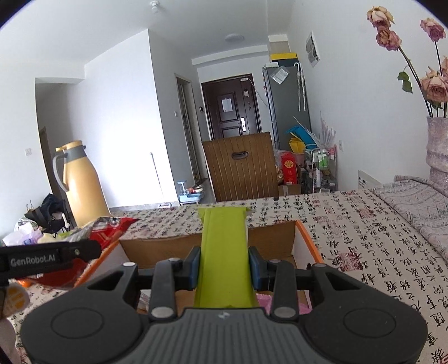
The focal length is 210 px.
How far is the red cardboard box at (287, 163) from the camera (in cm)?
185.8
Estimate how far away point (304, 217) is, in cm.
45.5
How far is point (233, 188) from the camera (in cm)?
114.7
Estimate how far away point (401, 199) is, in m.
0.401
